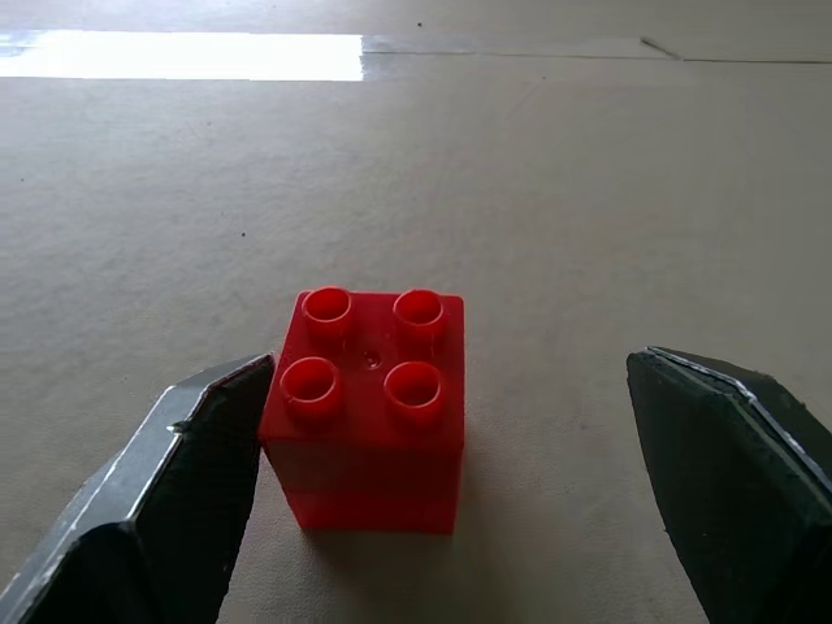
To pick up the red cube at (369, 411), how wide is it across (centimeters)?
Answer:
3.2 cm
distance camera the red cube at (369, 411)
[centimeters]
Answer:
8.4 cm
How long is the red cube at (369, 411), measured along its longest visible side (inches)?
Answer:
1.8 in
